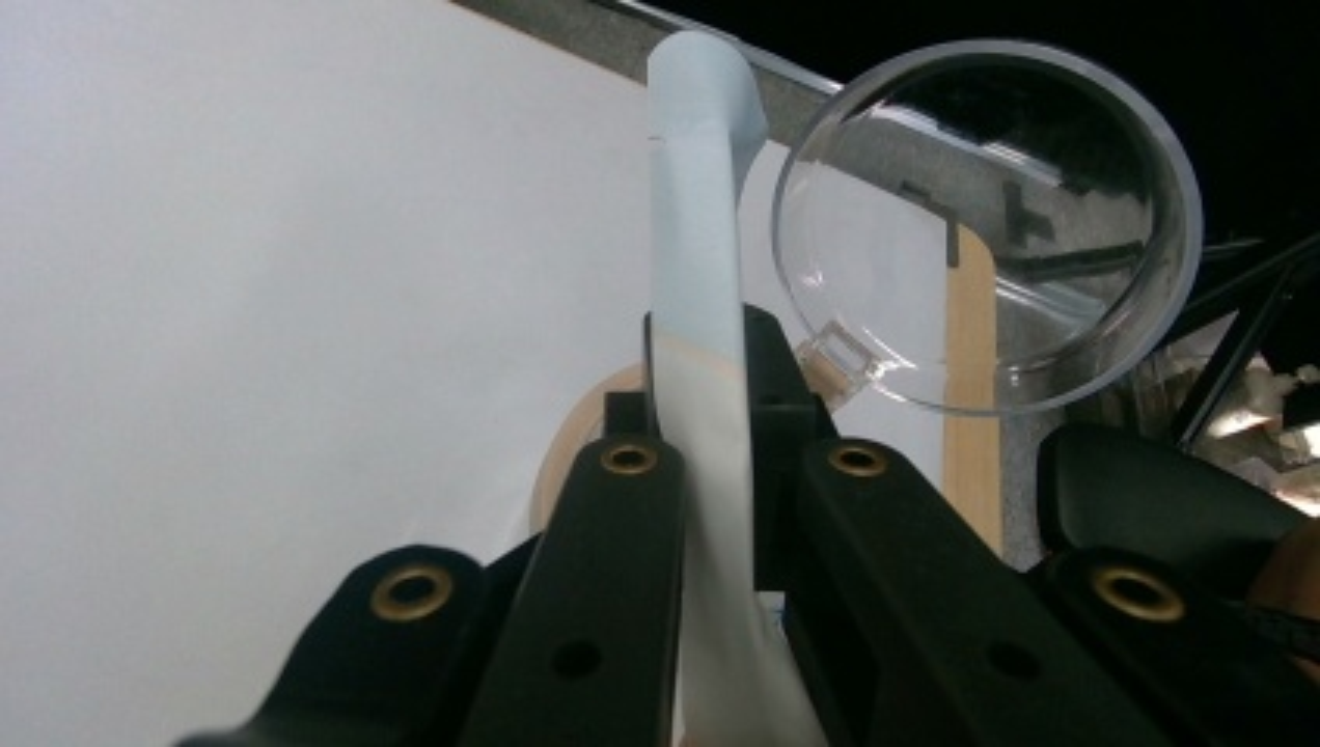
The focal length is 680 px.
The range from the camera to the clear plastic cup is thirteen centimetres.
